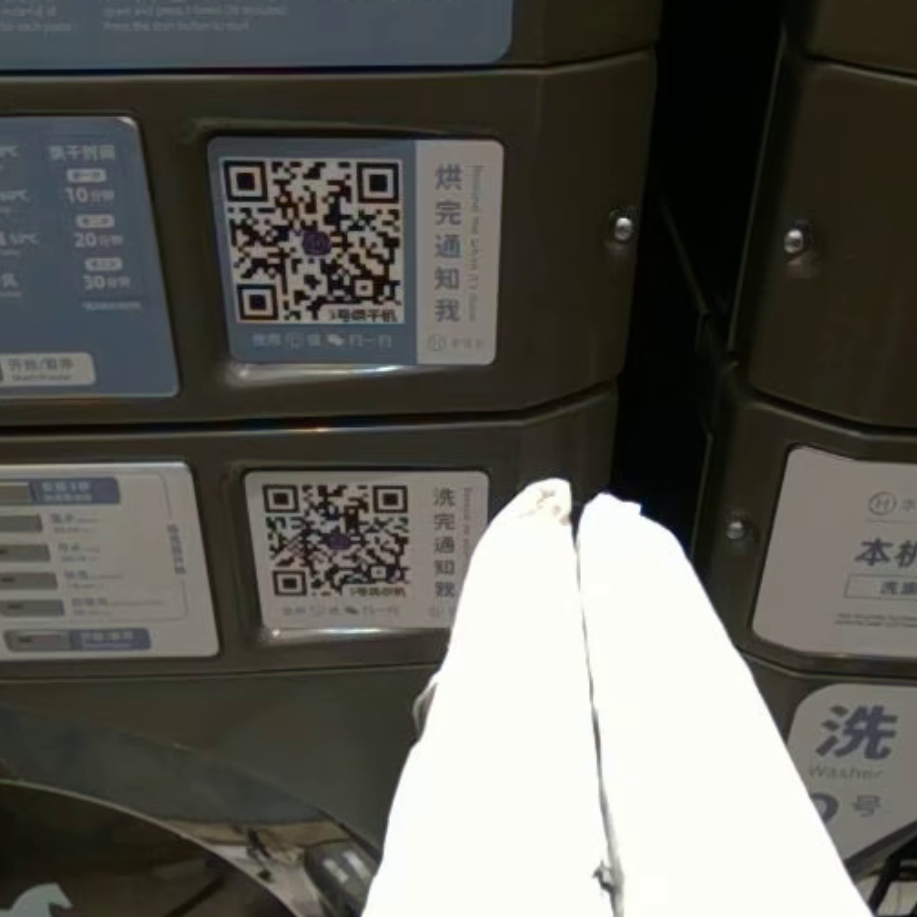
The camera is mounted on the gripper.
1. What's the depth to the QR sticker at (313, 210) (cm)? Number only.
41.2
2. How far should the jaws open to grab the QR sticker at (313, 210) (cm)? Number only.
6.2
